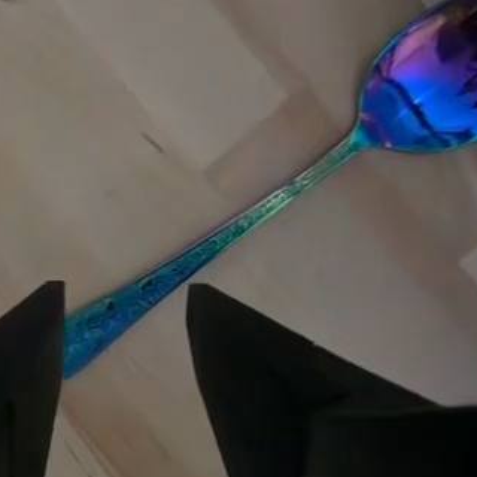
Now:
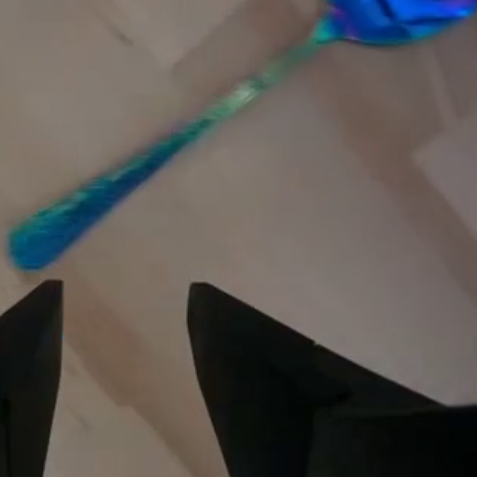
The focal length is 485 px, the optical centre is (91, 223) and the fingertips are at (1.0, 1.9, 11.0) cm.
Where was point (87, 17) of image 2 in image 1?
[118, 123]
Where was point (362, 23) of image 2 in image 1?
[399, 132]
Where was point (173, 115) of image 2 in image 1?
[208, 222]
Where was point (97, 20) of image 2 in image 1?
[129, 126]
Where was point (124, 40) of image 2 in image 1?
[157, 148]
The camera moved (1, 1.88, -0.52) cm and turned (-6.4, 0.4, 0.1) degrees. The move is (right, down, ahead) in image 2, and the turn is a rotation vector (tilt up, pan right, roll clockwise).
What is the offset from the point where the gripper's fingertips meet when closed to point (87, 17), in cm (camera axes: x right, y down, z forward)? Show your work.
In image 1: (118, 123)
Lens distortion: small
Corrected for the turn = (118, 123) rotated by (6.4, -0.4, -0.1) degrees = (115, 65)
Parallax in y = 65 - 17 = 48 px
Pixels from centre = 65 - 223 = -158 px
Depth = (focal length * move down - pixels from centre * move ahead) / parallax = (485 * 1.88 - (-158) * (-0.52)) / 48 = (911.8 - 82.16) / 48 = 829.64 / 48 = 17.3 cm
Right of the camera = (x - centre x) * depth / focal length = (87 - 91) * 17.3 / 485 = -0.1 cm
Down from the camera = (y - centre y) * depth / focal length = (17 - 223) * 17.3 / 485 = -7.3 cm
Offset = (right, down, depth) - fingertips = (-0.1, -7.3, 17.3) - (1.0, 1.9, 11.0) = (-1.1, -9.2, 6.3) cm
Between the fingers? no
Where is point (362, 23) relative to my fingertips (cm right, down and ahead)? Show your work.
In image 1: (399, 132)
Lens distortion: small
Corrected for the turn = (399, 132) rotated by (6.4, -0.4, -0.1) degrees = (403, 74)
Parallax in y = 74 - 23 = 51 px
Pixels from centre = 74 - 223 = -149 px
Depth = (focal length * move down - pixels from centre * move ahead) / parallax = (485 * 1.88 - (-149) * (-0.52)) / 51 = (911.8 - 77.48) / 51 = 834.32 / 51 = 16.4 cm
Right of the camera ≈ 9.3 cm
Down from the camera ≈ -6.9 cm
Offset = (right, down, depth) - fingertips = (9.3, -6.9, 16.4) - (1.0, 1.9, 11.0) = (8.3, -8.8, 5.4) cm
Between the fingers? no
